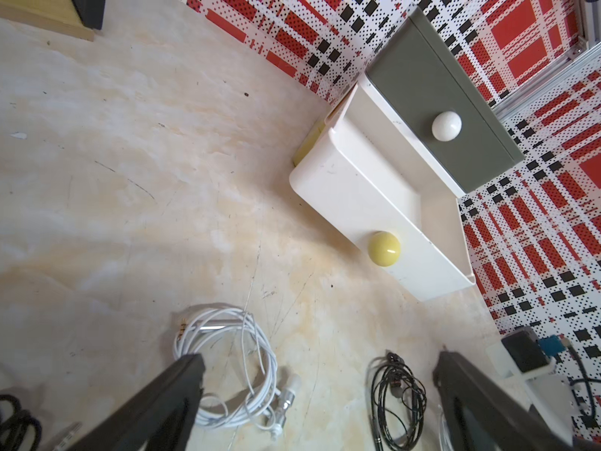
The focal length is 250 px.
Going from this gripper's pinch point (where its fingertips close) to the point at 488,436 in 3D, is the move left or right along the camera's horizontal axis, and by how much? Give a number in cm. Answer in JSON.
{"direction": "right", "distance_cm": 4.4}

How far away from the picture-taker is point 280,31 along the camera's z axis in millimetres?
476

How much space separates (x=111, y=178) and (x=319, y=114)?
0.388 m

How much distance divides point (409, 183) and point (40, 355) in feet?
1.326

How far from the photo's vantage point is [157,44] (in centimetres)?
31.3

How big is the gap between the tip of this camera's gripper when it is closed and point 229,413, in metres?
0.129

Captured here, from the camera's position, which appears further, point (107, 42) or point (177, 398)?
point (107, 42)

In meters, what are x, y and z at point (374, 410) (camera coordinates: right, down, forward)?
(0.075, 0.175, 0.252)

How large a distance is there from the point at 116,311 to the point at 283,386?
0.135 m

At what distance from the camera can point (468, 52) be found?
0.539 meters

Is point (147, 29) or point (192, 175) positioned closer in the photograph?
point (192, 175)

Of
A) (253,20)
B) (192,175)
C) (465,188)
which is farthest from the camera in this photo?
(253,20)

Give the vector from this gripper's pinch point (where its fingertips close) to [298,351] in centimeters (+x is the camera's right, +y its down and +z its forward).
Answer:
(-0.9, 6.0, 14.2)

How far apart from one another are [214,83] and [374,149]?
0.231 meters

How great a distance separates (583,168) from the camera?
1.718 ft

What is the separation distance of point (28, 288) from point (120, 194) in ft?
0.259

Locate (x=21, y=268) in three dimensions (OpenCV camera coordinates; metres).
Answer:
(-0.160, 0.023, 0.160)

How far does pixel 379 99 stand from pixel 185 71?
23.8 centimetres

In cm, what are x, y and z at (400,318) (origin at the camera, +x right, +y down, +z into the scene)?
(14.3, 12.4, 35.1)

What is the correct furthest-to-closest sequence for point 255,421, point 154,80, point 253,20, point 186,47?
point 253,20 > point 186,47 > point 154,80 > point 255,421

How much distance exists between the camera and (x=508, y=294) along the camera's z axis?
0.602 metres

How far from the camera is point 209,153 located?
11.16 inches

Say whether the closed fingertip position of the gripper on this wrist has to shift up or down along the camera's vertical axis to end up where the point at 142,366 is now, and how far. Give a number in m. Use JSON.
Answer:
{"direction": "down", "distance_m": 0.034}

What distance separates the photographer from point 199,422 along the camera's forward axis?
169 millimetres

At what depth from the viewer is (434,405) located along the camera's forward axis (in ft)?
1.024

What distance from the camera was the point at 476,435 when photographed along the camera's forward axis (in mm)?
74
